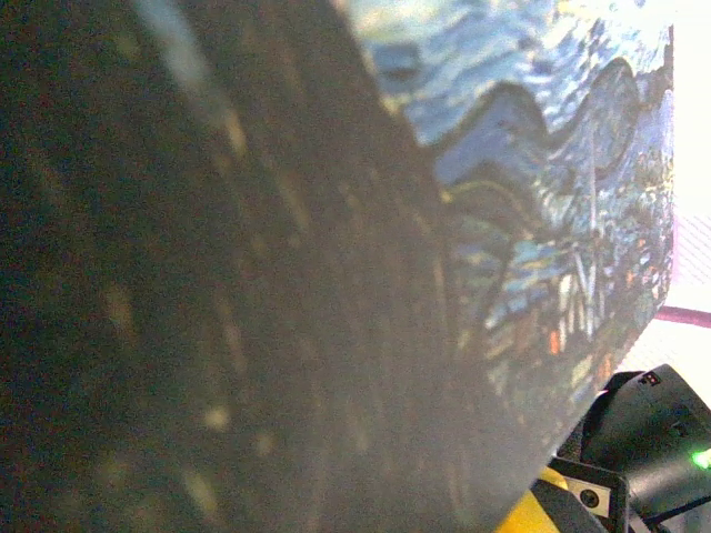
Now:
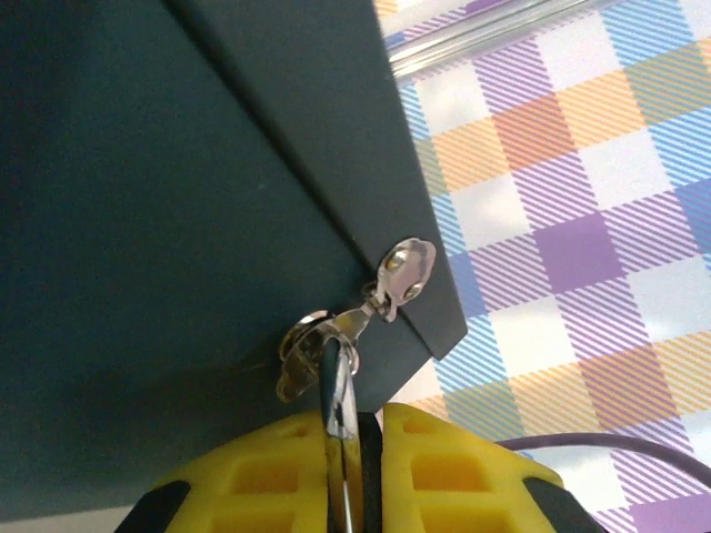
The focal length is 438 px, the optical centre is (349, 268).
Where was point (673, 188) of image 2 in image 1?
out of view
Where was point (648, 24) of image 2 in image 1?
out of view
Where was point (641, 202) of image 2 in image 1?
out of view
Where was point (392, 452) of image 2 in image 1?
moved
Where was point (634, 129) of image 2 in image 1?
out of view
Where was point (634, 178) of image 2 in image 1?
out of view
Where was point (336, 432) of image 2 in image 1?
moved
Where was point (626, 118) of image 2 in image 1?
out of view
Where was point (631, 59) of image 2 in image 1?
out of view
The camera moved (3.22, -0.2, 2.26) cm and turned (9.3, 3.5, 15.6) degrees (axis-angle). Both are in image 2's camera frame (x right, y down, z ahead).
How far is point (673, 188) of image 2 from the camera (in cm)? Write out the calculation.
Same point in image 1: out of view, so can't triangulate
Depth ~ 54.7 cm
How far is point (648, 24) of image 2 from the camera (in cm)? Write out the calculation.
Same point in image 1: out of view, so can't triangulate
Depth ~ 57.9 cm
